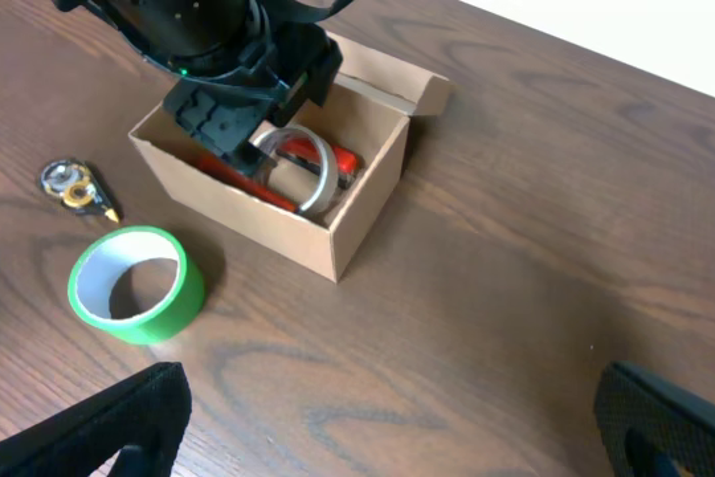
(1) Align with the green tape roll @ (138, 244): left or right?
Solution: The green tape roll @ (138, 244)? left.
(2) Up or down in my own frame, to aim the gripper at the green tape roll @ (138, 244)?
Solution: The gripper should go down.
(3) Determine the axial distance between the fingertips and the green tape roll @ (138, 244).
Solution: Around 26.3 centimeters forward.
